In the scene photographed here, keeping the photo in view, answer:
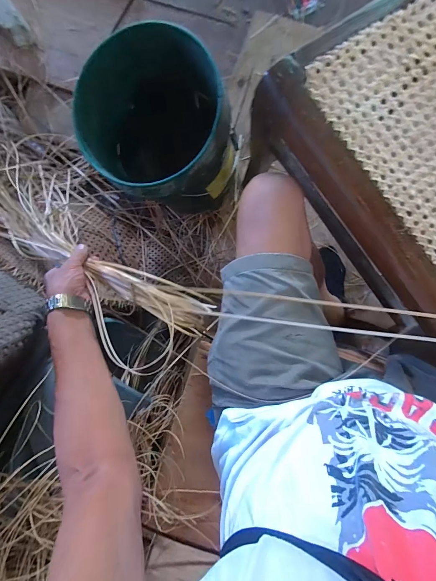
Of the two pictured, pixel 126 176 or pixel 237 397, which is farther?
pixel 126 176

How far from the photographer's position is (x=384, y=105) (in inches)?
14.75

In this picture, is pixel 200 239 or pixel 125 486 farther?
pixel 200 239

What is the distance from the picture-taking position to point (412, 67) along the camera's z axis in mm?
371

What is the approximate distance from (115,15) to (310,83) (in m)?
0.845

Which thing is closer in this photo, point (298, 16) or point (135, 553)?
point (135, 553)

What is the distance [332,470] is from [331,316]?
0.468m

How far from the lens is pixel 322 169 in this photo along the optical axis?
0.408 metres

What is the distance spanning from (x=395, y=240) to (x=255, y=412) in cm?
28.9

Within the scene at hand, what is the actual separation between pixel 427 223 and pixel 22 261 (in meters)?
0.746

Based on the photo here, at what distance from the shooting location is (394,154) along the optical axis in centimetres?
37.7

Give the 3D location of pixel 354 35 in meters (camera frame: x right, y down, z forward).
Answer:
(0.174, -0.325, 0.373)

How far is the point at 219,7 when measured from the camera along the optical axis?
32.53 inches

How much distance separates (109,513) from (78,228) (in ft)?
2.249

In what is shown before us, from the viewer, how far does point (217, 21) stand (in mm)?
824

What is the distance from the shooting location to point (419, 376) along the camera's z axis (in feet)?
1.523

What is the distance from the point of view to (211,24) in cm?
82.5

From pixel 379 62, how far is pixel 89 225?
2.346 feet

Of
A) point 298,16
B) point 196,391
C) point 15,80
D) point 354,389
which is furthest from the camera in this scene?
point 15,80

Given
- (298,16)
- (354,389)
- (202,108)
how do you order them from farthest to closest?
(298,16), (202,108), (354,389)

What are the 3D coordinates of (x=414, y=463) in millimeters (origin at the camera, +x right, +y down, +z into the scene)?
(180, 159, 270)

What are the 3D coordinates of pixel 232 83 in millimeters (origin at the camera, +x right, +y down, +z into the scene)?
(40, -562, 795)

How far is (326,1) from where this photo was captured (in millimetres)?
795
